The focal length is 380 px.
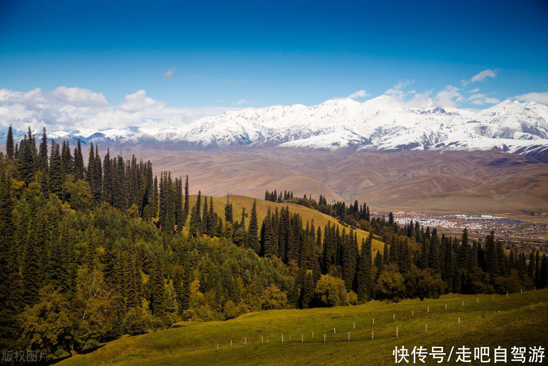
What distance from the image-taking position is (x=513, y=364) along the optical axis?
42.2 m

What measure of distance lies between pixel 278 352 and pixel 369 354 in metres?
20.7

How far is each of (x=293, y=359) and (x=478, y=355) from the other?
93.5 ft

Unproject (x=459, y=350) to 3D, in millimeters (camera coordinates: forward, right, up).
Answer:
(48062, 23335, -20981)

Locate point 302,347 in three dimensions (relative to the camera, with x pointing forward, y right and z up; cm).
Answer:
(7175, 536, -3081)

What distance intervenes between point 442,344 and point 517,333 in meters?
9.45

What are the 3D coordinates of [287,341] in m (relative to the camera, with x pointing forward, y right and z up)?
(79.50, 2.80, -32.90)

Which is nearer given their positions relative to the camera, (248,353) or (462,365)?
(462,365)

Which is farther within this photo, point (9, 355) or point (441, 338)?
point (9, 355)

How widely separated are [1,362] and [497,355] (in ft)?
289

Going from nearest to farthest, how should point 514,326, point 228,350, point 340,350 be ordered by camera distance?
1. point 514,326
2. point 340,350
3. point 228,350

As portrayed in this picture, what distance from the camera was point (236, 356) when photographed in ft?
231

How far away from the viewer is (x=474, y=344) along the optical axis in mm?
49594

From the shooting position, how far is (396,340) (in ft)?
208

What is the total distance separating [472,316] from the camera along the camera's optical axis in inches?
3103

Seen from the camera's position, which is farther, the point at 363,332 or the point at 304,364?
the point at 363,332

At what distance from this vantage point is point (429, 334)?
200 ft

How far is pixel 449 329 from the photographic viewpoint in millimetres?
61531

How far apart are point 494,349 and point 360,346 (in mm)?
22600

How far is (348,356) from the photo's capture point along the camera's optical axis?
188 feet

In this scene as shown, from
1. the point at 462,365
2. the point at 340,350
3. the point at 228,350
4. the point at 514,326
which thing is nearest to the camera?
the point at 462,365

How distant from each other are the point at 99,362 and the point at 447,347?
66.6 m

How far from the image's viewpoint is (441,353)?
4888cm
